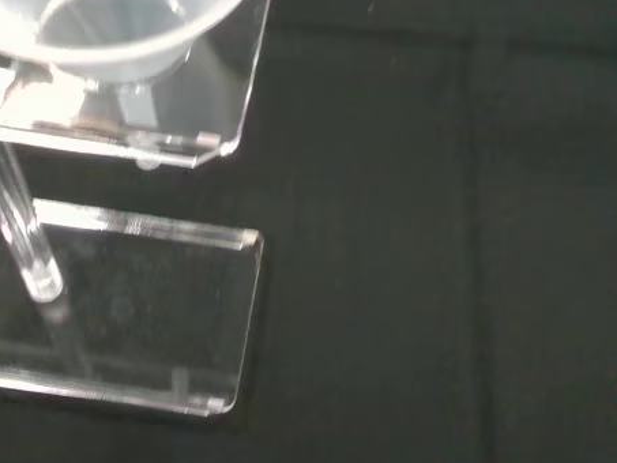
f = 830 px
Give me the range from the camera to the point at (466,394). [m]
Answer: about 0.389m
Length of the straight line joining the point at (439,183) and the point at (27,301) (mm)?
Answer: about 221mm
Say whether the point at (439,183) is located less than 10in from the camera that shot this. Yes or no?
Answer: no
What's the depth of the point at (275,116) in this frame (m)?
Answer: about 0.468m
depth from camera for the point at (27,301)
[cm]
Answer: about 39.2cm
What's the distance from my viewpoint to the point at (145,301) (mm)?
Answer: about 397mm
